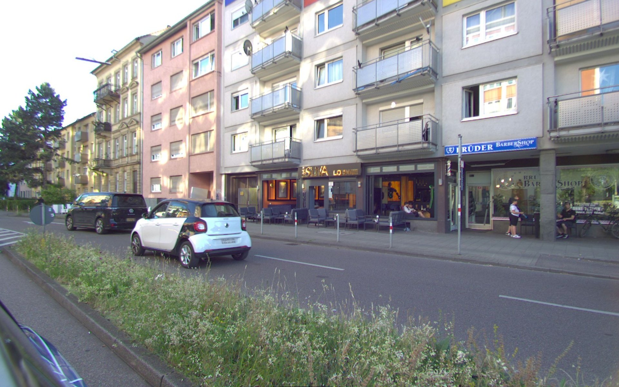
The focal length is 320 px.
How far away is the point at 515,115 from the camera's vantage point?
11455mm

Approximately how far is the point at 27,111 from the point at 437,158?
4560cm

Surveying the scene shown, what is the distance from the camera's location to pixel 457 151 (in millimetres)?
12562

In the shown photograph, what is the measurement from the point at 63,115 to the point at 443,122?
4496 cm

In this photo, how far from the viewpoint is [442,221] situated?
43.6 ft

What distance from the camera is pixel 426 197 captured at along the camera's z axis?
2165cm

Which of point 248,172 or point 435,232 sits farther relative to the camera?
point 248,172

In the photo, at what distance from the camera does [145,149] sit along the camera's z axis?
3128 cm

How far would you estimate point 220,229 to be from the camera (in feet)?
21.9

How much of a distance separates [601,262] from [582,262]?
18.1 inches

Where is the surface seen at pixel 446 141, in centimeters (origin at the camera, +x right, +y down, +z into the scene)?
(571, -199, 1296)

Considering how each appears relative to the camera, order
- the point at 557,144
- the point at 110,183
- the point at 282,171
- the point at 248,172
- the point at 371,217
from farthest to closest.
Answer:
the point at 110,183 → the point at 248,172 → the point at 282,171 → the point at 371,217 → the point at 557,144

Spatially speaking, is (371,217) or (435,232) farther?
(371,217)

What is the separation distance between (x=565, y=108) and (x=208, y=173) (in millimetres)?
21220

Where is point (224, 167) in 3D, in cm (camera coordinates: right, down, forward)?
(-565, -169, 2264)

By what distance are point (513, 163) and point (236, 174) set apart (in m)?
16.2

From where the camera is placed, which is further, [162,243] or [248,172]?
[248,172]

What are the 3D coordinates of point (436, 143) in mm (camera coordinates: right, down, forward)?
(5317, -1932, 12986)

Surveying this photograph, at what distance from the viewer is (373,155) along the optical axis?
14652mm

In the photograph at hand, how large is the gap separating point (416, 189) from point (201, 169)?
15403 millimetres

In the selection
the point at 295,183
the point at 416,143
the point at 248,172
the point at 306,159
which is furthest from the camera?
the point at 295,183

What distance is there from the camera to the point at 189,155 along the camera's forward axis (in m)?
25.3

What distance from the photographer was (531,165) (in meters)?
13.4
